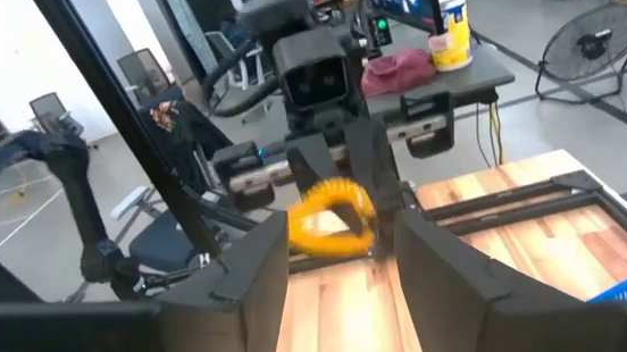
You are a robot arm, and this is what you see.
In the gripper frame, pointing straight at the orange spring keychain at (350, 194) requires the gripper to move down.
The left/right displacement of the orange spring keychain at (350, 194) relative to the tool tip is 1.4 cm right.
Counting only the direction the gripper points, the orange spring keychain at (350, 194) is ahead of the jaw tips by 10.8 cm.
